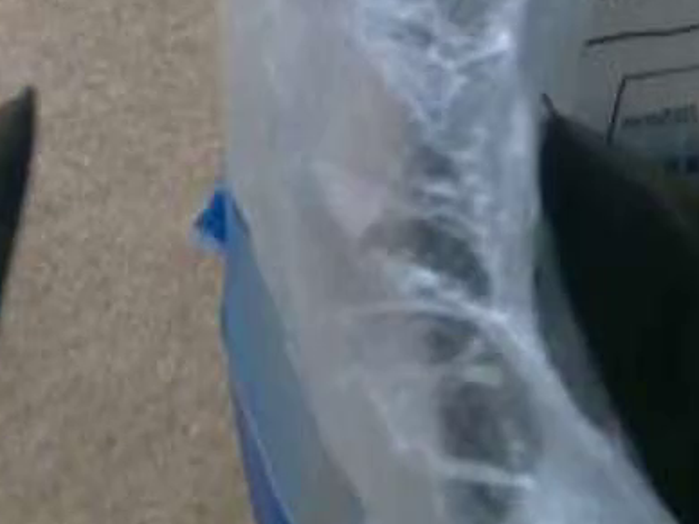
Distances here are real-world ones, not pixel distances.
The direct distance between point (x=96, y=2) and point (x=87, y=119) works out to 4.0 centimeters.
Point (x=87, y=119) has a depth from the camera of 34.2 centimeters.
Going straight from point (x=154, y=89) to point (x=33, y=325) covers 8.6 centimeters.
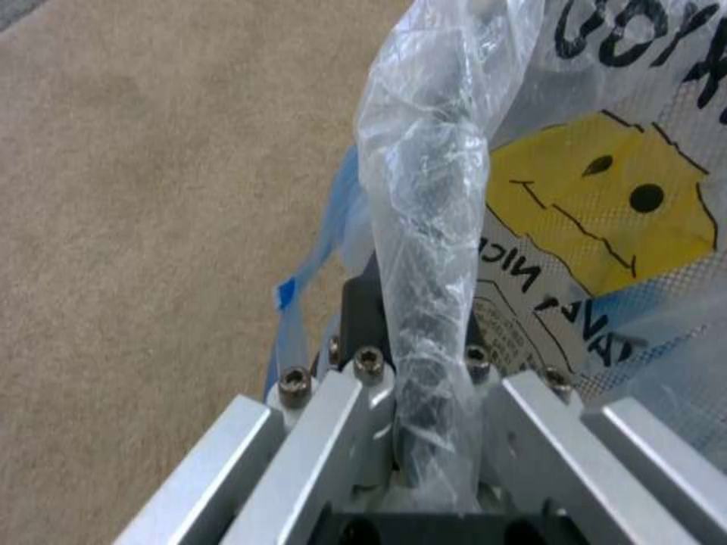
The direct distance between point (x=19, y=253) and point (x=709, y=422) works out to 60.2 centimeters.
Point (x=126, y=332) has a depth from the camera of 38.4 centimeters.
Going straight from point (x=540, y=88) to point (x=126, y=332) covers 41.2 centimeters.
